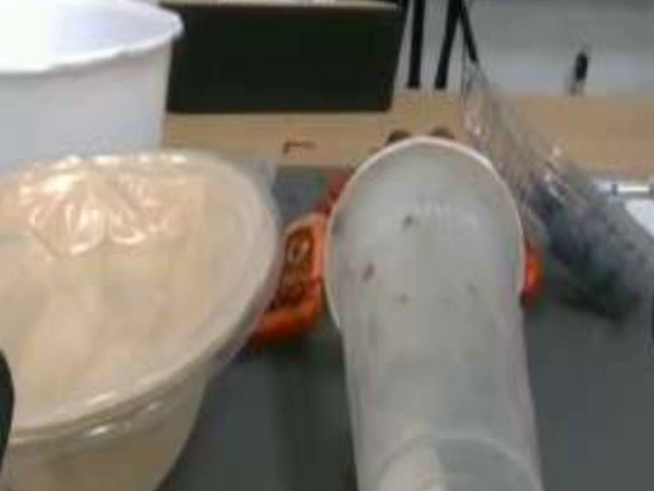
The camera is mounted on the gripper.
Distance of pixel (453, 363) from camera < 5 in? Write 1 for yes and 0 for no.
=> 0
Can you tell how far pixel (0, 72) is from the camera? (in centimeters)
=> The camera is separated from pixel (0, 72) by 38.5 cm.
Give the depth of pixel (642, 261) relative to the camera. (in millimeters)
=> Relative to the camera, pixel (642, 261) sits at a depth of 439 mm.
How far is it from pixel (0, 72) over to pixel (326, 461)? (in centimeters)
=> As the crow flies, pixel (0, 72) to pixel (326, 461) is 22.5 cm.
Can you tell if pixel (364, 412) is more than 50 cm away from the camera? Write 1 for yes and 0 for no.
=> 0
